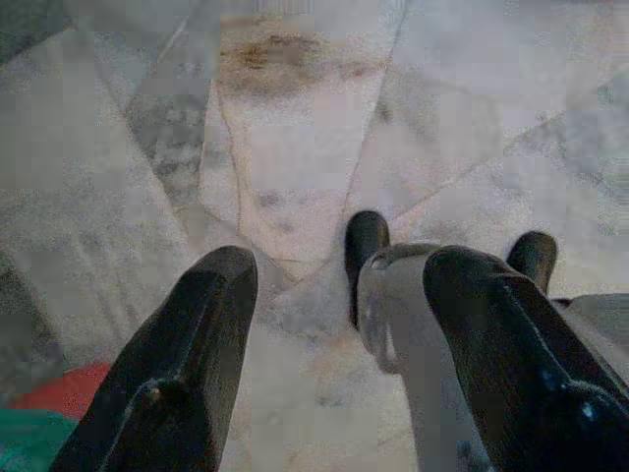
80cm: is the surface at column 213, row 26 farther than that from the camera? (Y/N)
N.
What's the distance from my viewpoint to the surface at column 395, row 79? In cm, please.
60.3cm.
Tell me which of the surface at column 120, row 334 and the surface at column 464, row 268 sits nearer to the lens.
The surface at column 464, row 268.
Check: the surface at column 535, row 260 nearer than 100cm to camera? (Y/N)
Y.
What's the 3D distance the surface at column 464, row 268 to the surface at column 535, row 260? In cm, please.
60.5cm.
What depth does the camera see the surface at column 270, row 22 at? In cm, please.
59.5cm.
